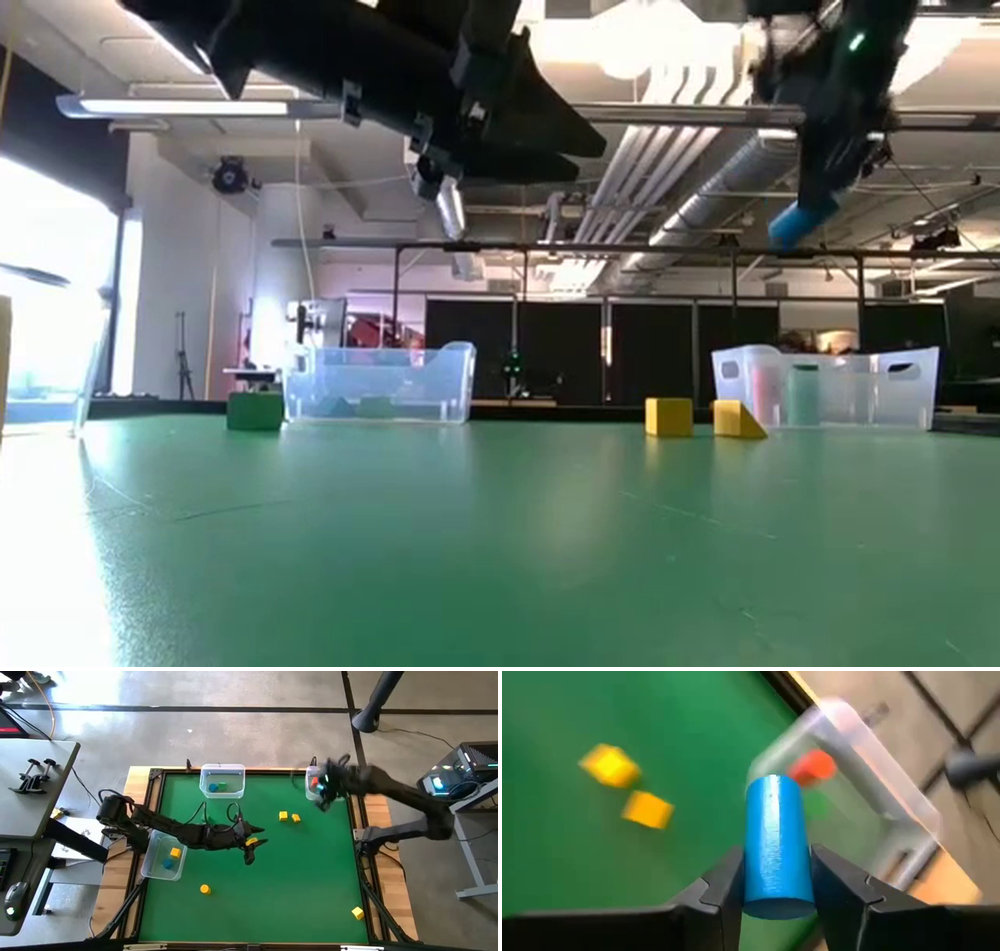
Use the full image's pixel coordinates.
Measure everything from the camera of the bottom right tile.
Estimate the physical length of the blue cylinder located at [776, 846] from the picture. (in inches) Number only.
2.4
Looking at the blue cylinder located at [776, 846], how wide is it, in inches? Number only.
1.0
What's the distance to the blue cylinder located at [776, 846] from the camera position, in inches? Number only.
3.7
